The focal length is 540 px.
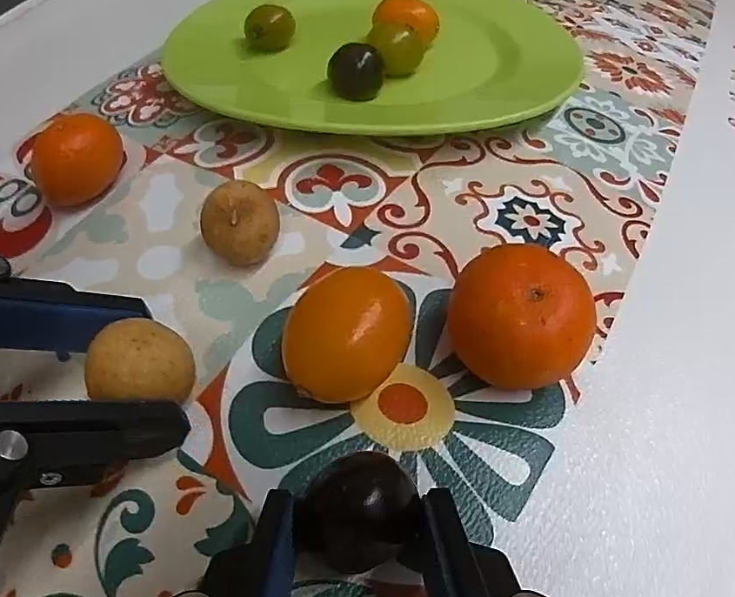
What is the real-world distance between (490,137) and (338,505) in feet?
0.594

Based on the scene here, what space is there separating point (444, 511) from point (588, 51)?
31.4cm

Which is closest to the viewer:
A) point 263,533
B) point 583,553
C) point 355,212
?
point 263,533

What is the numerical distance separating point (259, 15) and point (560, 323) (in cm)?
22.8

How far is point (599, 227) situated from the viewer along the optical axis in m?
0.196

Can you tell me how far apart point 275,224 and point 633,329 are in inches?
4.88

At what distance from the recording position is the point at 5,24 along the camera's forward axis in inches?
15.24

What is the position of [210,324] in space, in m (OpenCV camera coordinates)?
(-0.049, 0.007, 0.164)

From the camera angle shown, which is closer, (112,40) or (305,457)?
(305,457)

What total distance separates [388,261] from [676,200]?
13.9 cm

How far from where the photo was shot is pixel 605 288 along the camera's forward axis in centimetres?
17.6

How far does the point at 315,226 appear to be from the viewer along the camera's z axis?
191 mm

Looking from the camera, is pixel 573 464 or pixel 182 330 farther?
pixel 182 330

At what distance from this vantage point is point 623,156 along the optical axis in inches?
8.99

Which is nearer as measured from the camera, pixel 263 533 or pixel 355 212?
pixel 263 533

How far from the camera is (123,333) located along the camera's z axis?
0.124m

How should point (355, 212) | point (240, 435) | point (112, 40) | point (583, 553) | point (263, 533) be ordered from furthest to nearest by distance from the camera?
point (112, 40), point (355, 212), point (240, 435), point (583, 553), point (263, 533)

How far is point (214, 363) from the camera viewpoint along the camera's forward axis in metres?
0.155

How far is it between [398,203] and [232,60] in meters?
0.136

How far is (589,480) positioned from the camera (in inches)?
5.26

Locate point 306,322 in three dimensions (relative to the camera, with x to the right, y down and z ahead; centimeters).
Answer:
(-1.6, 0.6, 13.7)

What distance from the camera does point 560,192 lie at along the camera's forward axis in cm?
20.7

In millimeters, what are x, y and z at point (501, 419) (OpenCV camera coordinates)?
(38, 33, 145)
